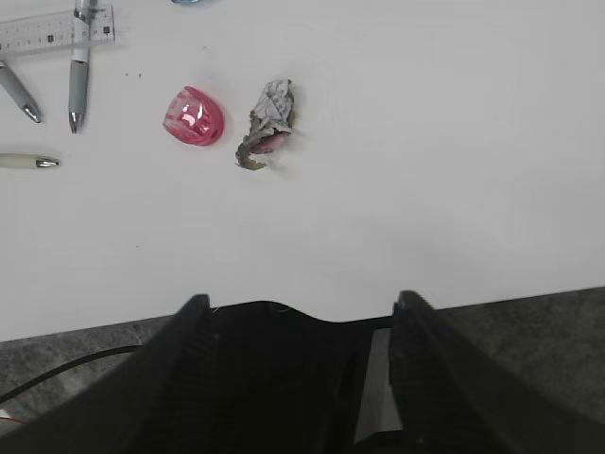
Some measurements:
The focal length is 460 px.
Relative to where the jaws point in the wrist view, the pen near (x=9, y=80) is 0.01 m up.
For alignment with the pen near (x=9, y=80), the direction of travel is left.
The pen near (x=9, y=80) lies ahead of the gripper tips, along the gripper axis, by 0.29 m.
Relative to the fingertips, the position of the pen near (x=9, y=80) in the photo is higher.
